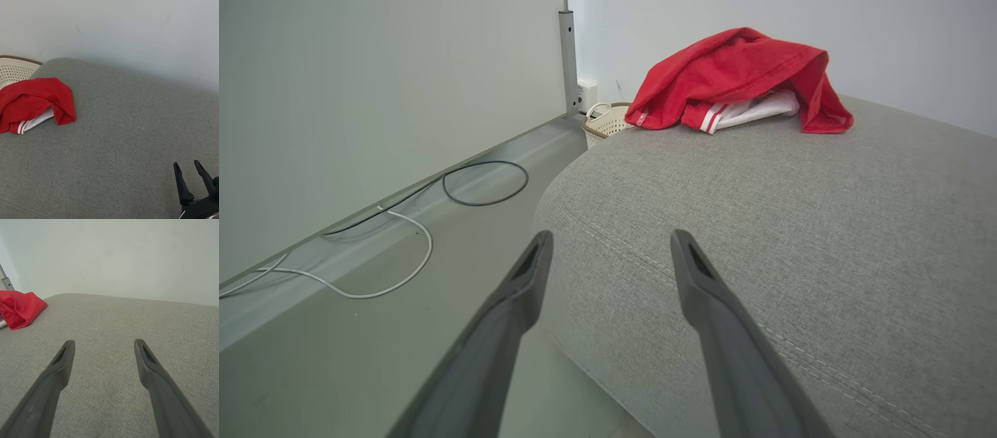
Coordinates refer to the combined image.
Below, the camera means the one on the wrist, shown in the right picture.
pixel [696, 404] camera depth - 21.4 cm
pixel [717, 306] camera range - 7.6 cm
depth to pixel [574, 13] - 81.3 cm
